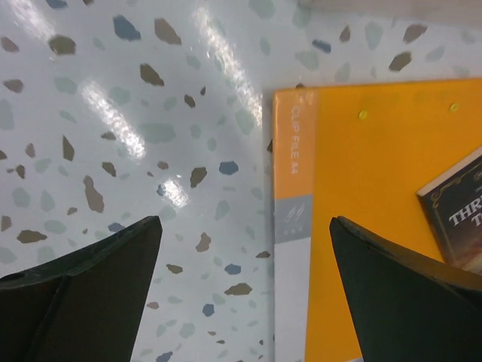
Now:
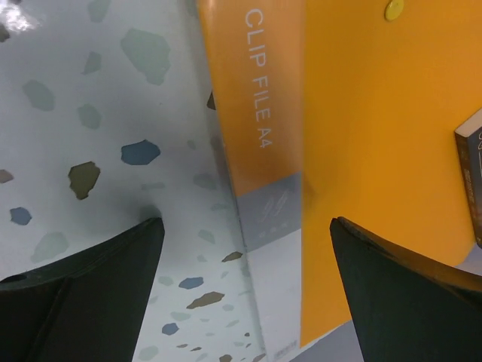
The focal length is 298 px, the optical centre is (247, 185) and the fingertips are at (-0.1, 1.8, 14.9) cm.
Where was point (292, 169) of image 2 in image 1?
[307, 191]
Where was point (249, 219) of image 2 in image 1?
[279, 218]
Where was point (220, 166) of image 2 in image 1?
[267, 184]
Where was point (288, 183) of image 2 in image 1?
[304, 200]
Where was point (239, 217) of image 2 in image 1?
[273, 218]
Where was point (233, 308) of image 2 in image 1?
[256, 306]
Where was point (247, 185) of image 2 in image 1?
[281, 194]
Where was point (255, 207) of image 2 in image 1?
[284, 211]
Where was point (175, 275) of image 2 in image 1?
[225, 259]
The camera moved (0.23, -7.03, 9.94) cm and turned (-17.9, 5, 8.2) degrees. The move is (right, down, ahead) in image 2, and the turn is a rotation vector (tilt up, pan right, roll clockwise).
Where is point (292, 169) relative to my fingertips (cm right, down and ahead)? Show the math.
Match in image 1: (307, 191)
Lens distortion: small
Without the rotation = (307, 191) rotated by (17.9, -5, -8.2) degrees = (276, 89)
Parallax in y = 89 - 169 = -80 px
Pixels from centre = 89 - 185 = -96 px
Depth = (focal length * move down - pixels from centre * move ahead) / parallax = (298 * (-7.03) - (-96) * 9.94) / (-80) = (-2094.94 - (-954.24)) / (-80) = -1140.7 / (-80) = 14.3 cm
Right of the camera = (x - centre x) * depth / focal length = (292 - 247) * 14.3 / 298 = 2.2 cm
Down from the camera = (y - centre y) * depth / focal length = (169 - 185) * 14.3 / 298 = -0.8 cm
Offset = (right, down, depth) - fingertips = (2.2, -0.8, 14.3) - (-0.1, 1.8, 14.9) = (2.3, -2.6, -0.6) cm
Between the fingers? no
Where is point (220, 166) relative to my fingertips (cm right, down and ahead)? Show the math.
Match in image 1: (267, 184)
Lens distortion: small
Without the rotation = (267, 184) rotated by (17.9, -5, -8.2) degrees = (234, 87)
Parallax in y = 87 - 166 = -79 px
Pixels from centre = 87 - 185 = -98 px
Depth = (focal length * move down - pixels from centre * move ahead) / parallax = (298 * (-7.03) - (-98) * 9.94) / (-79) = (-2094.94 - (-974.12)) / (-79) = -1120.82 / (-79) = 14.2 cm
Right of the camera = (x - centre x) * depth / focal length = (220 - 247) * 14.2 / 298 = -1.3 cm
Down from the camera = (y - centre y) * depth / focal length = (166 - 185) * 14.2 / 298 = -0.9 cm
Offset = (right, down, depth) - fingertips = (-1.3, -0.9, 14.2) - (-0.1, 1.8, 14.9) = (-1.2, -2.7, -0.7) cm
Between the fingers? no
